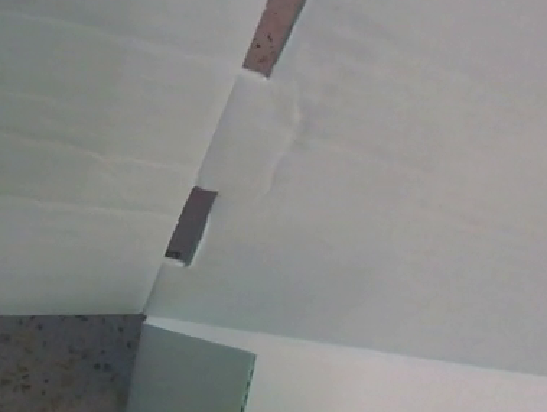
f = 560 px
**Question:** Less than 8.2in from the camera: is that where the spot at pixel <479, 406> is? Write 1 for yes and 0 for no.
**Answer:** 1

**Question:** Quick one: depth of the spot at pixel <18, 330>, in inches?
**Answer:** 6.6in, roughly.

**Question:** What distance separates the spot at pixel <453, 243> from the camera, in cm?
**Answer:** The camera is 12.7cm from the spot at pixel <453, 243>.

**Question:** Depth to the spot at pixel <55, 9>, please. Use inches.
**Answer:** That's 3.3in.

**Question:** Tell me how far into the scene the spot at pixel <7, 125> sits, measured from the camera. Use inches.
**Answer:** I'd estimate 3.7in.

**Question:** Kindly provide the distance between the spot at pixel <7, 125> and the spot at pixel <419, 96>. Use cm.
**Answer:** approx 6.9cm

